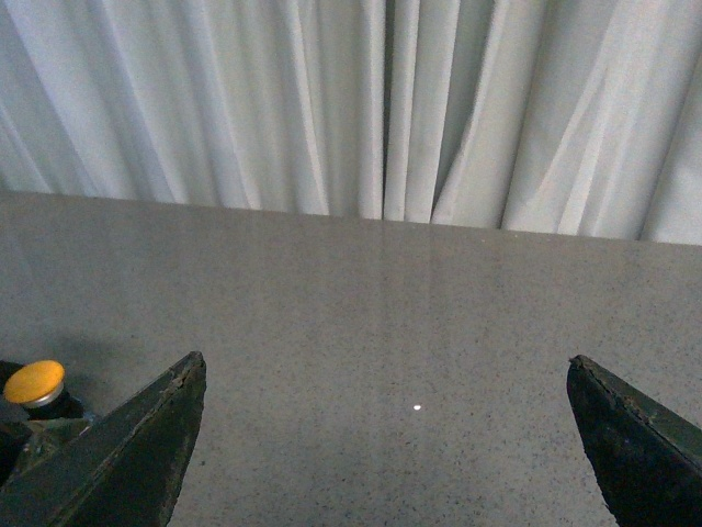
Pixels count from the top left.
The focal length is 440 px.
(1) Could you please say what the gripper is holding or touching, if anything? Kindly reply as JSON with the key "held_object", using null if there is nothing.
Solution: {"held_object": null}
(2) Does the camera see the point at (470, 98) from a shorter distance than the button at pixel (32, 382)? Answer in JSON.
Solution: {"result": false}
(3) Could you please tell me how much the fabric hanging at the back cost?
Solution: I can't tell its price from the photo.
(4) The button at pixel (32, 382) to the white pleated curtain at pixel (361, 100), how far (cm)? Answer in JSON.
Solution: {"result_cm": 47.6}
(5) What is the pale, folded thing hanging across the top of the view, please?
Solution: A curtain
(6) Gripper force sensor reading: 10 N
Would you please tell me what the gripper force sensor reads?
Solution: 10 N
(7) How far apart are the point at (372, 83) and the point at (219, 154) in real space, point to point (cm)? Answer in JSON.
Solution: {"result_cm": 27.3}
(8) Order the point at (370, 340) and the white pleated curtain at pixel (361, 100) by distance to the camera: which is closest? Answer in JSON.
Solution: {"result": "point at (370, 340)"}
